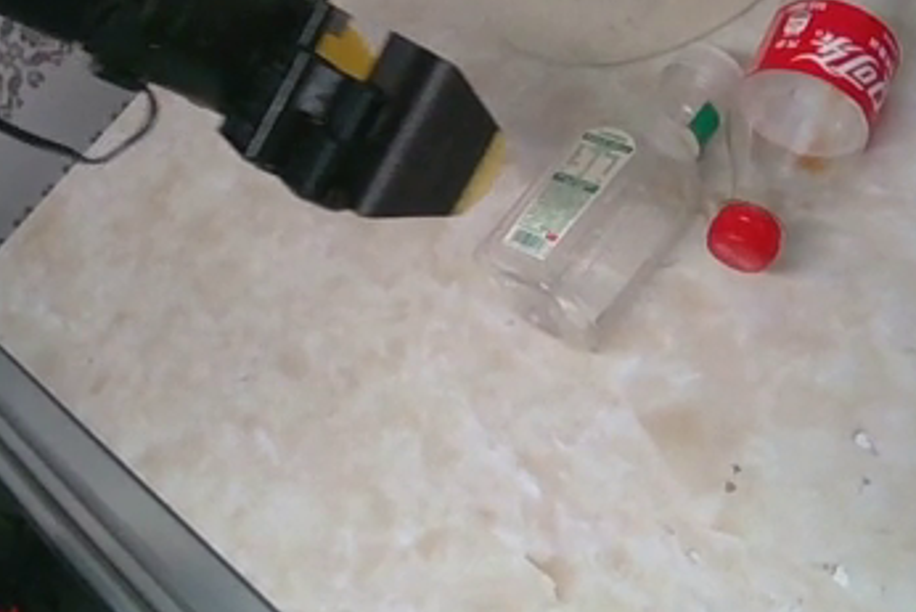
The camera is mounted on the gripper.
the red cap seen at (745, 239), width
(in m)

Around 0.031m

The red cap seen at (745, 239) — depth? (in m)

Around 0.445m

